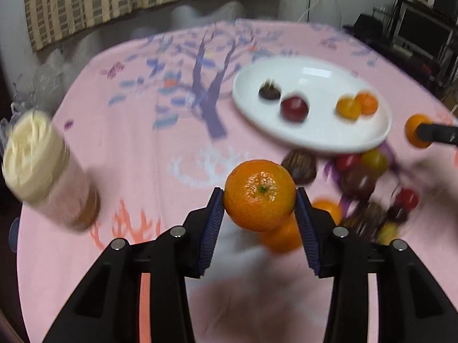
How wide is the smooth orange fruit at x=260, y=190 from the gripper's point of view, in millimeters? A rough figure will do. 40 millimetres
Which sits further from the lens, the smooth orange fruit at x=260, y=190 or the orange tomato at x=367, y=100? The orange tomato
How far does the orange tomato at x=367, y=100 sit from the smooth orange fruit at x=260, y=190, in millimeters? A rough figure will do. 277 millimetres
